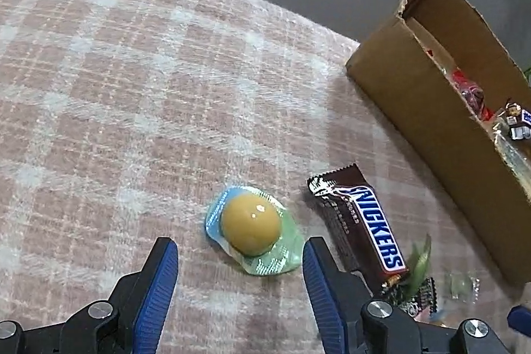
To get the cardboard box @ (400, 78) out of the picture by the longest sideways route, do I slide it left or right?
Left.
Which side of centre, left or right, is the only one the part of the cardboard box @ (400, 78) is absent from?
Left.
